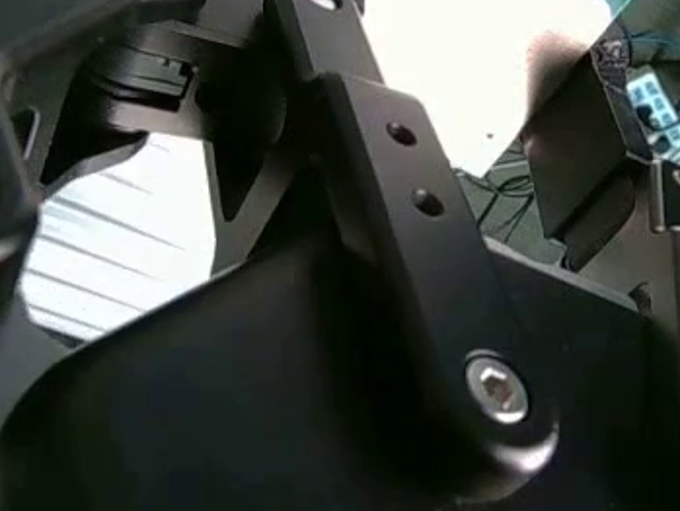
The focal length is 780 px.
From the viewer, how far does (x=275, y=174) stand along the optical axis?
0.102 metres

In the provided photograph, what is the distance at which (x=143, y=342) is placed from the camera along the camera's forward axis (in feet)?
0.227

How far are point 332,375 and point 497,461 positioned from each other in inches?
0.69

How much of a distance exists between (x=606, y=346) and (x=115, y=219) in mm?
474

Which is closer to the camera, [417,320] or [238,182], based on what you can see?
[417,320]

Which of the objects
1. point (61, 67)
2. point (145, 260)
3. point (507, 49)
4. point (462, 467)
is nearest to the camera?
point (462, 467)

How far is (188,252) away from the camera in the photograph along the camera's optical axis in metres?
0.549

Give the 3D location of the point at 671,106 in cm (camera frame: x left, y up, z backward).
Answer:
(-57.8, 26.0, -128.9)

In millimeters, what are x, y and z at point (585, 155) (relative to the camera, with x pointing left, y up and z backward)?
(-46, 19, -140)

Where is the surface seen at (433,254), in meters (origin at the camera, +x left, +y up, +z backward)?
(-0.010, 0.000, -0.079)

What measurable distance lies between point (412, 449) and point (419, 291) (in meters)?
0.015

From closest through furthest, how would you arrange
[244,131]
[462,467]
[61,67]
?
[462,467]
[61,67]
[244,131]

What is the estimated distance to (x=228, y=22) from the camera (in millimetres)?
111

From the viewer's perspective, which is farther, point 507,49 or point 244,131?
point 507,49

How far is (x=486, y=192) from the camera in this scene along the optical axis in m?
1.494

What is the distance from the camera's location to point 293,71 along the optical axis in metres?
0.100

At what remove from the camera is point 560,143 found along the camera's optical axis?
0.149 m

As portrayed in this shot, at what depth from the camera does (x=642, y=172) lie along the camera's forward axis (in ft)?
0.412

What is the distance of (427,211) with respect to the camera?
0.087m

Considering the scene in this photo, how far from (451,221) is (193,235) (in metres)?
0.464

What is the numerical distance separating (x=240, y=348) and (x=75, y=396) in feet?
0.049

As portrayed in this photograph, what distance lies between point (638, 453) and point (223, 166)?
7.2 cm

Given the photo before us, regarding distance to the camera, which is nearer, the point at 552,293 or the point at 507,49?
the point at 552,293
